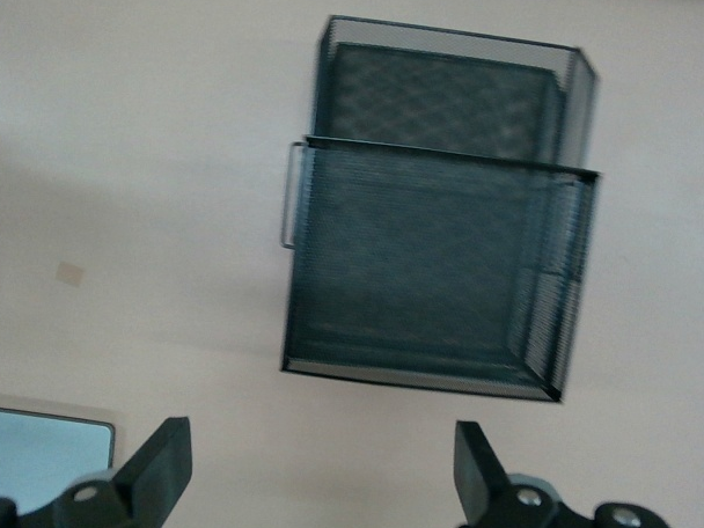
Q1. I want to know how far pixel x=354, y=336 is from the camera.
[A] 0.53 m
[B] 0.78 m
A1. A

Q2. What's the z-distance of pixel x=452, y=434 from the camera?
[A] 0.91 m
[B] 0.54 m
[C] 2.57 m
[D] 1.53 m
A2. B

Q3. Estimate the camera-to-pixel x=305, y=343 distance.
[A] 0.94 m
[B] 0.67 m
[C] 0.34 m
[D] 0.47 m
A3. D

